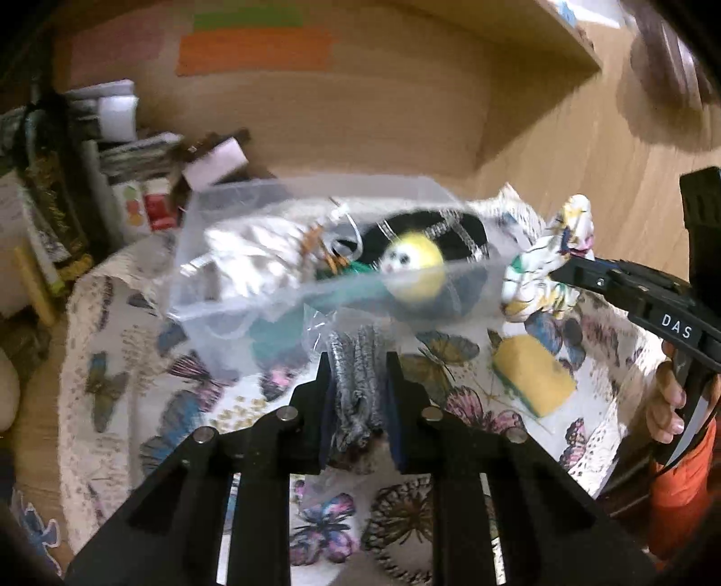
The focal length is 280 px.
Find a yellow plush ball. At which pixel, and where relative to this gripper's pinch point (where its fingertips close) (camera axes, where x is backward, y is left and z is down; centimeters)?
(417, 271), offset (-3.1, -3.4, -4.7)

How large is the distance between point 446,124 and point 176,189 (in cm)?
43.2

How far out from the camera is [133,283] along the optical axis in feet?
0.506

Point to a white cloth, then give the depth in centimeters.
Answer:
(253, 257), 13.8 centimeters

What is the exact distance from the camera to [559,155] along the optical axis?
31.4 cm

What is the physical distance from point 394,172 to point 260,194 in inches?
10.75

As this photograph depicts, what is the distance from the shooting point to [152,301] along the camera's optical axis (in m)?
0.175

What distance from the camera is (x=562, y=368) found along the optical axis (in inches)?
6.36

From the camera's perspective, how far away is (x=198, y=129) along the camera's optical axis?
270 millimetres

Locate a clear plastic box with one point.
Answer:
(235, 311)

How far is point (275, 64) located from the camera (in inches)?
10.08

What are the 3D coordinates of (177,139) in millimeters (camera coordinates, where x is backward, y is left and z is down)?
(-196, 179, -148)

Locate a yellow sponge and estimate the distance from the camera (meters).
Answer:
(534, 377), 0.156 meters

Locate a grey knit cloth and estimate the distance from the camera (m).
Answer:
(356, 383), 0.098 m

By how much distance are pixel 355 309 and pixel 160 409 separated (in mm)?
142

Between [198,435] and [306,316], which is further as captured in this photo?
[306,316]

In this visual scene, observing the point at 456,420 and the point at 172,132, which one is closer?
the point at 456,420

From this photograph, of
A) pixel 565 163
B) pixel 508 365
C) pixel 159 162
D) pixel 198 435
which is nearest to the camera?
pixel 198 435

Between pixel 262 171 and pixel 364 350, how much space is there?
338 mm

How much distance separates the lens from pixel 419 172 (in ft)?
1.503

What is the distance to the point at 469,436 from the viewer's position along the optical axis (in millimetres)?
66

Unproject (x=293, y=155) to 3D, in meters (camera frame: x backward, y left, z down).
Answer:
(-0.356, 0.097, -0.196)
